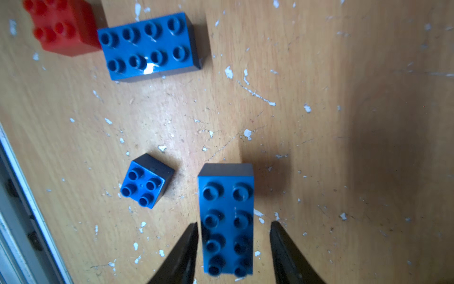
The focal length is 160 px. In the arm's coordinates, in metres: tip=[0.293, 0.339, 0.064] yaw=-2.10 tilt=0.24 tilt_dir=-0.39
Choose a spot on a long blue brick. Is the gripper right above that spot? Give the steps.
Long blue brick: pixel (225, 197)
Going straight down, the gripper lands at: (230, 231)
Offset right in the image ≈ -0.003 m
Offset up in the image ≈ 0.023 m
Image right, in the arm's axes = (cos(yaw), sin(yaw)) = (cos(-2.10), sin(-2.10)) = (-0.505, -0.863)
Image up, in the arm's axes = (-sin(yaw), cos(yaw)) = (0.863, -0.505)
Move = offset right × image right + offset up × image up = -0.003 × (-0.505, -0.863) + 0.023 × (0.863, -0.505) = (0.021, -0.009) m
New position = tip + move = (0.293, 0.339) + (0.021, -0.009) = (0.314, 0.330) m
Distance to move = √(0.021² + (-0.009)²) = 0.023 m
Lined up (within 0.02 m)? 0.023 ≥ 0.02, so no
